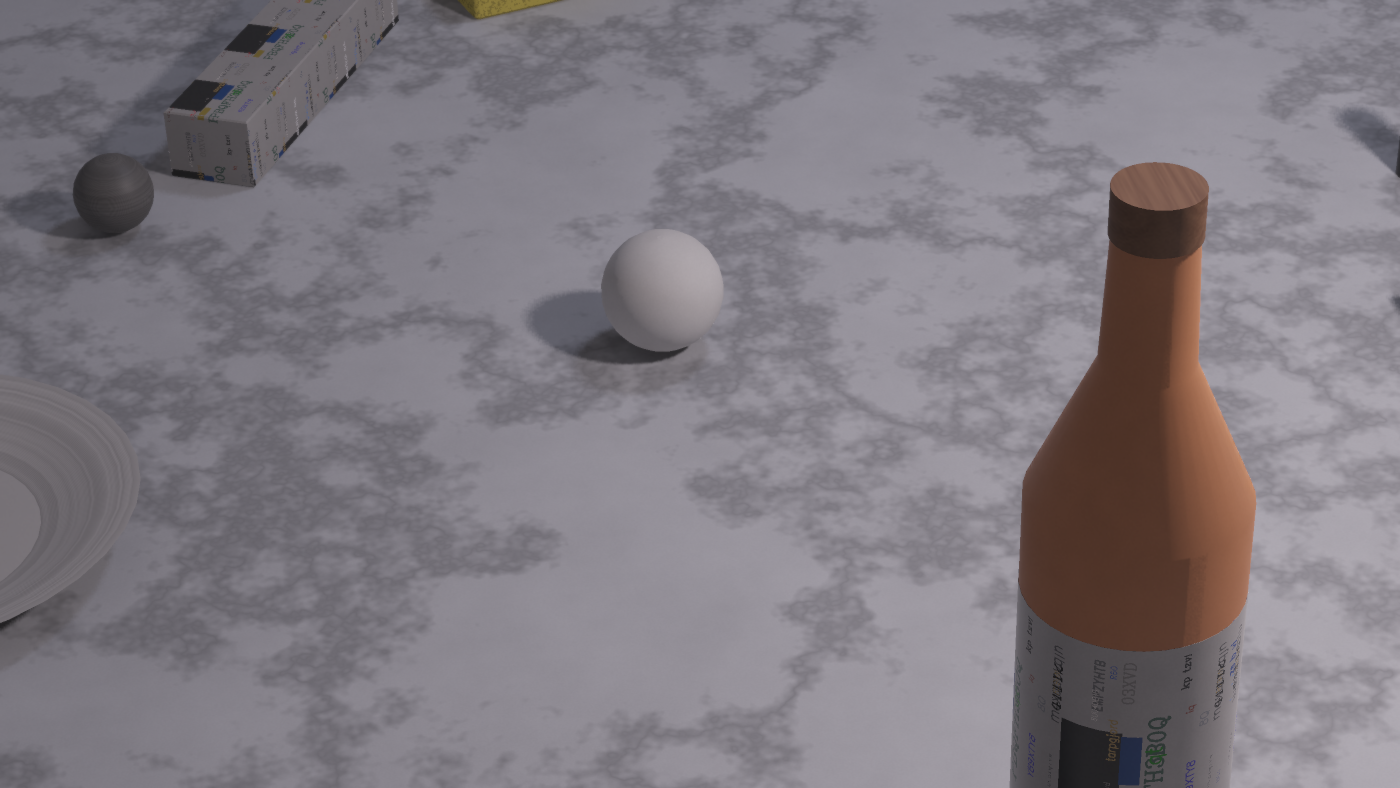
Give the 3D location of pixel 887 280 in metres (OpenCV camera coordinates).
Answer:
(0.090, -0.055, 1.464)

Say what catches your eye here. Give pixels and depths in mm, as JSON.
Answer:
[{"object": "ball", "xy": [113, 193], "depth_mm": 1494}, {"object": "bottle", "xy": [1136, 531], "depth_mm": 960}]

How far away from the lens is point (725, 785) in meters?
1.159

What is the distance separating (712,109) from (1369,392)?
410mm

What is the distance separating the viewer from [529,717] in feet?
3.923

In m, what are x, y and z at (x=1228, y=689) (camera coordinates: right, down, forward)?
(0.176, 0.098, 1.010)

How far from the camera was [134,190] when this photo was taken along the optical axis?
1.498 meters

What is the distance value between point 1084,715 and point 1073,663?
0.020 meters

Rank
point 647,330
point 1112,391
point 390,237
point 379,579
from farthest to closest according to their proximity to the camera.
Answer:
point 390,237
point 647,330
point 379,579
point 1112,391

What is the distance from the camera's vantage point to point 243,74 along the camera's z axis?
1577 millimetres

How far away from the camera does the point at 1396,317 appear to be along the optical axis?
56.11 inches

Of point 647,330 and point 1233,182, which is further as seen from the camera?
point 1233,182

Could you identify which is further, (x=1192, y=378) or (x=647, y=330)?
(x=647, y=330)

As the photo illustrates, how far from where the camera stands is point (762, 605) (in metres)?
1.252

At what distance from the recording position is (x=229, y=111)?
1544mm

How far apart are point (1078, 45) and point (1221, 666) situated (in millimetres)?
724

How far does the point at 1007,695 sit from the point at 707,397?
0.247m

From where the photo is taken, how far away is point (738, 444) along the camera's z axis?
1.351m
